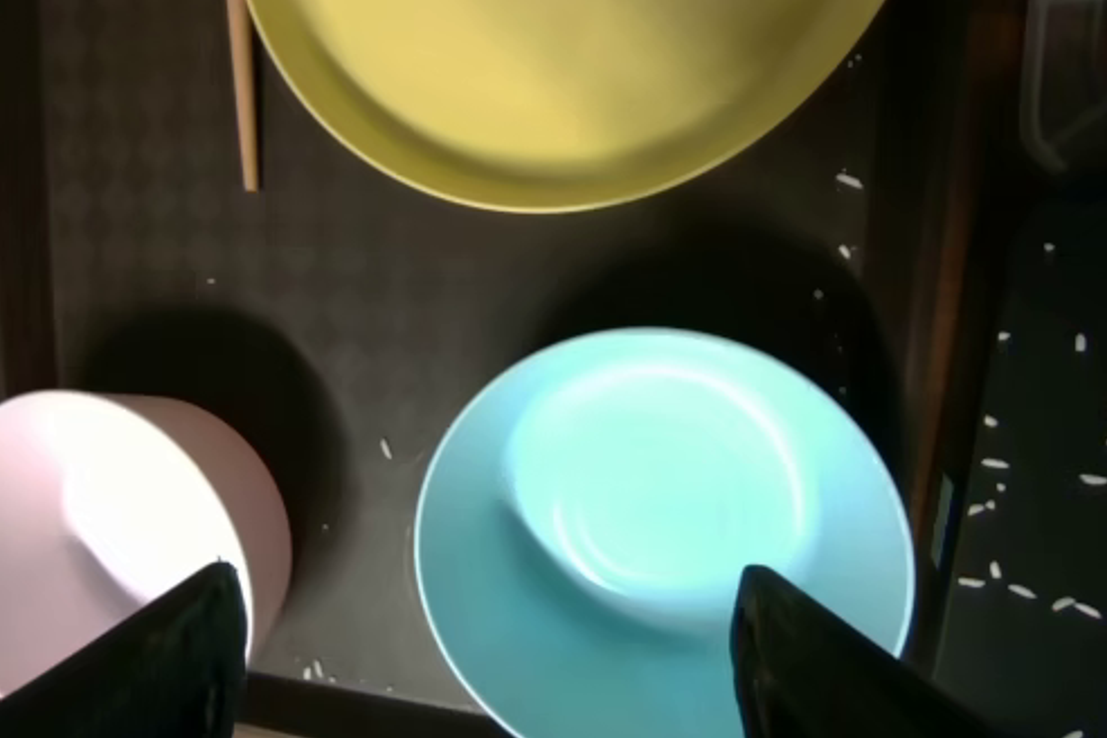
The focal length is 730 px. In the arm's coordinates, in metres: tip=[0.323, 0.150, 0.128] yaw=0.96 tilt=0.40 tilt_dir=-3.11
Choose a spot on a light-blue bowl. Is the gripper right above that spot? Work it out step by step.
Light-blue bowl: pixel (653, 464)
Going straight down, the gripper lands at: (586, 430)
Gap right in the image ≈ 0.020 m
Gap up in the image ≈ -0.009 m
Image right, in the arm's axes = (cos(yaw), sin(yaw)) = (cos(0.96), sin(0.96)) = (0.574, 0.819)
Image up, in the arm's axes = (-sin(yaw), cos(yaw)) = (-0.819, 0.574)
Move = gap right × image right + gap up × image up = 0.020 × (0.574, 0.819) + (-0.009) × (-0.819, 0.574) = (0.019, 0.011) m
Target = tip + move = (0.323, 0.150) + (0.019, 0.011) = (0.342, 0.161) m
Length of the move = √(0.019² + 0.011²) = 0.022 m
Lined up (within 0.02 m)? 0.022 ≥ 0.02, so no
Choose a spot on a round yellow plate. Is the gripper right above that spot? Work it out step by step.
Round yellow plate: pixel (543, 84)
Going straight down, the gripper lands at: (586, 430)
Gap right in the image ≈ -0.015 m
Gap up in the image ≈ 0.102 m
Image right, in the arm's axes = (cos(yaw), sin(yaw)) = (cos(0.96), sin(0.96)) = (0.574, 0.819)
Image up, in the arm's axes = (-sin(yaw), cos(yaw)) = (-0.819, 0.574)
Move = gap right × image right + gap up × image up = -0.015 × (0.574, 0.819) + 0.102 × (-0.819, 0.574) = (-0.092, 0.046) m
Target = tip + move = (0.323, 0.150) + (-0.092, 0.046) = (0.231, 0.196) m
Length of the move = √((-0.092)² + 0.046²) = 0.103 m
Lined up (within 0.02 m)? 0.103 ≥ 0.02, so no
